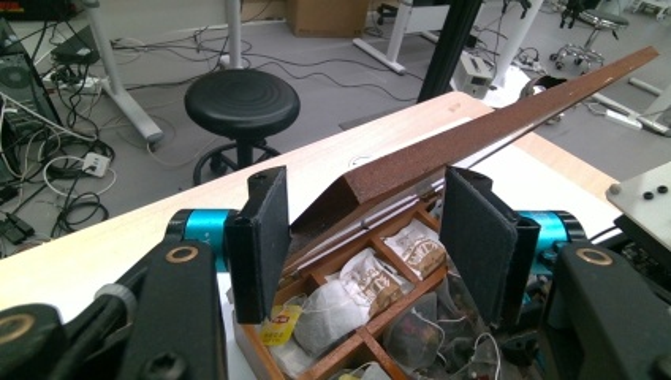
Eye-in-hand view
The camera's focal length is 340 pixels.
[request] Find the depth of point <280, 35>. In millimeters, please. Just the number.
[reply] 2275
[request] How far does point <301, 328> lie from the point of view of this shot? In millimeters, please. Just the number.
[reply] 238
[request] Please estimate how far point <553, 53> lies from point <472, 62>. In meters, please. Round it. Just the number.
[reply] 1.21
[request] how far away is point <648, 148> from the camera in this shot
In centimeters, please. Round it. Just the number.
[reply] 190
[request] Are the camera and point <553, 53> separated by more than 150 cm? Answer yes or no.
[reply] Yes
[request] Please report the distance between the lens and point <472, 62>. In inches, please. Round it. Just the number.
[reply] 75
